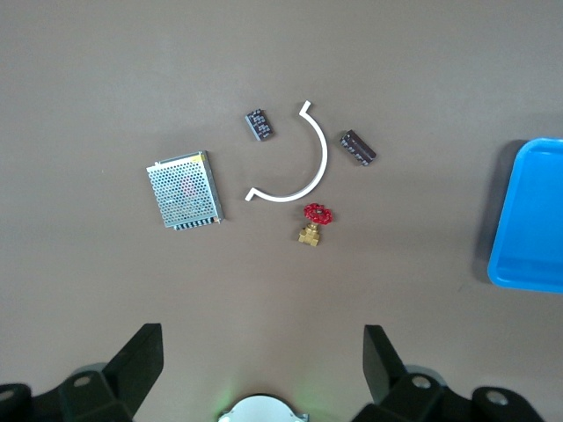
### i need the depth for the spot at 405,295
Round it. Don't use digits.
sixty-five centimetres

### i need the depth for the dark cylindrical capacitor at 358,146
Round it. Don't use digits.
fifty-seven centimetres

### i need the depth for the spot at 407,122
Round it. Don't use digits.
fifty-eight centimetres

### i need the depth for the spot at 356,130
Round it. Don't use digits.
fifty-nine centimetres

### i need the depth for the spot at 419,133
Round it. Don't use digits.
fifty-eight centimetres

